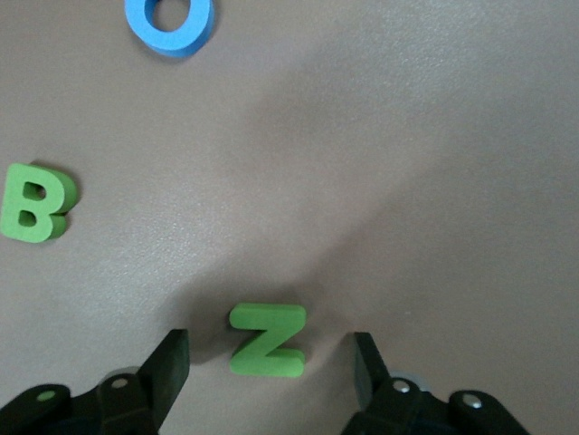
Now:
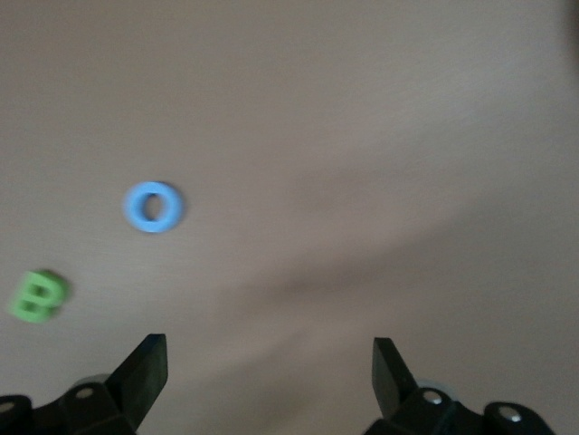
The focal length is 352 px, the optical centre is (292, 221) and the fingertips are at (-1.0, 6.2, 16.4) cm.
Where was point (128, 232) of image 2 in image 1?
[135, 54]
